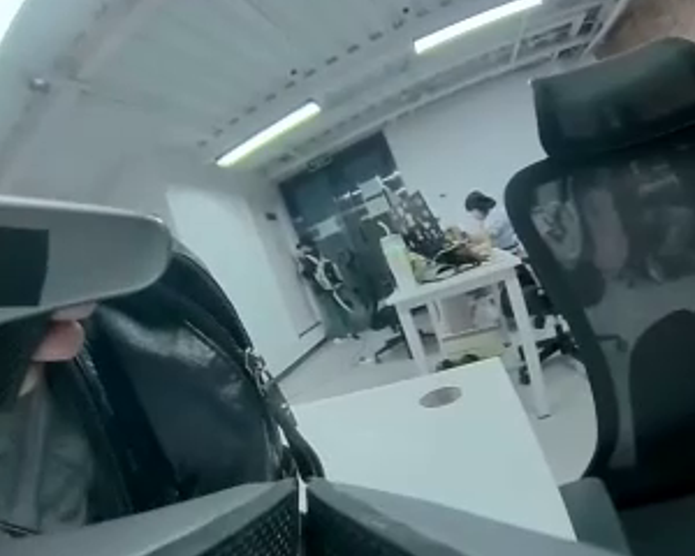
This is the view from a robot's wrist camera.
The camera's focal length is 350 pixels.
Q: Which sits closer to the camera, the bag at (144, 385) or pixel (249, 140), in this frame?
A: bag at (144, 385)
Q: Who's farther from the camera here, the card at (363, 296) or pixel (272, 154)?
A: No card in view
